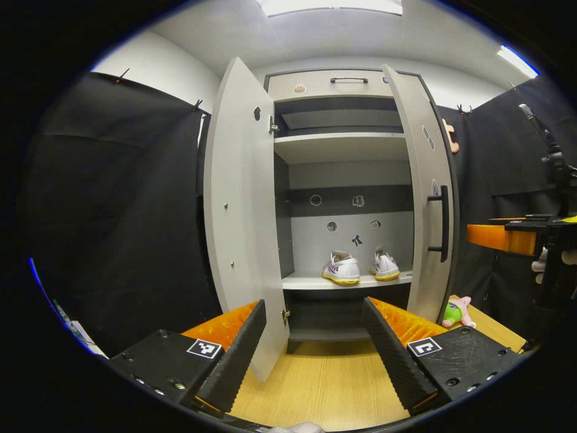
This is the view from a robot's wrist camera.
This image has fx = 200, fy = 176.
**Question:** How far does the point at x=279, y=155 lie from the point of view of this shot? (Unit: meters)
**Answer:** approx. 0.611 meters

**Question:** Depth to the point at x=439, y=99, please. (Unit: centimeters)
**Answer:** approx. 78.8 centimeters

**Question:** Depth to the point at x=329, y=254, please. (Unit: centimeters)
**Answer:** approx. 72.0 centimeters

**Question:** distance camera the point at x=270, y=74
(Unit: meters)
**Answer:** approx. 0.485 meters

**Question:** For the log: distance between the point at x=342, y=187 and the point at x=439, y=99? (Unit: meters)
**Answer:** approx. 1.163 meters

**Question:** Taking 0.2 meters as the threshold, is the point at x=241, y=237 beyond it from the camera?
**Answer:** yes

